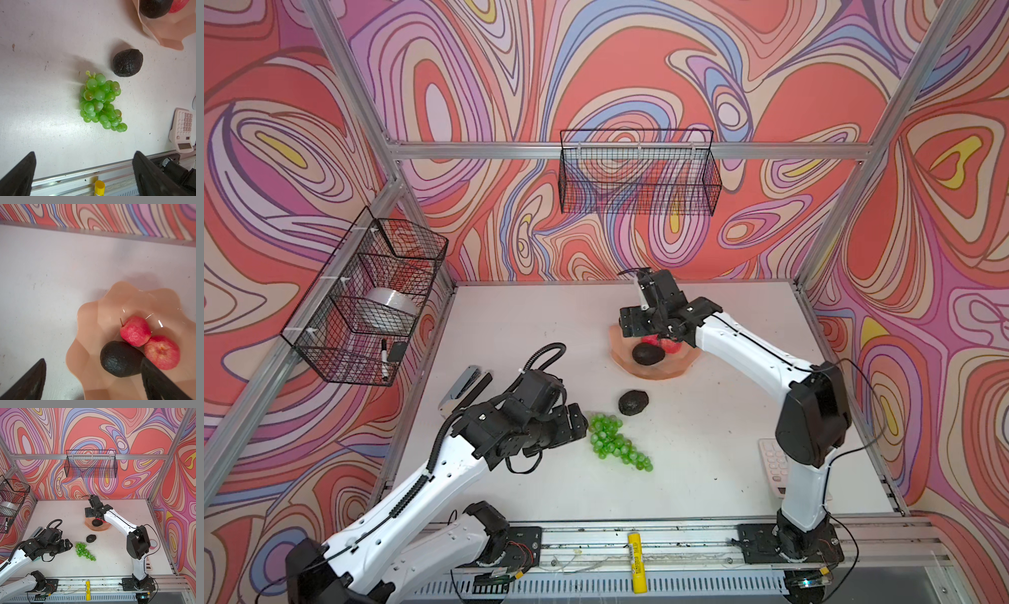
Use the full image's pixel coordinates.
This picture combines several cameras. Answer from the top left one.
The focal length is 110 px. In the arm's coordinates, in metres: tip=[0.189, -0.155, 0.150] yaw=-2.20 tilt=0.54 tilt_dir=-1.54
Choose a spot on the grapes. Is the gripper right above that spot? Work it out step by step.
Grapes: pixel (101, 101)
Spot straight below the gripper: (52, 113)
Error right in the image ≈ 0.079 m
Error up in the image ≈ 0.026 m
Image right, in the arm's axes = (cos(yaw), sin(yaw)) = (cos(-2.20), sin(-2.20)) = (-0.589, -0.808)
Image up, in the arm's axes = (-sin(yaw), cos(yaw)) = (0.808, -0.589)
Move = error right × image right + error up × image up = 0.079 × (-0.589, -0.808) + 0.026 × (0.808, -0.589) = (-0.026, -0.079) m
New position = tip + move = (0.189, -0.155) + (-0.026, -0.079) = (0.163, -0.234) m
Length of the move = √((-0.026)² + (-0.079)²) = 0.083 m
Lined up (within 0.02 m)? 0.083 ≥ 0.02, so no
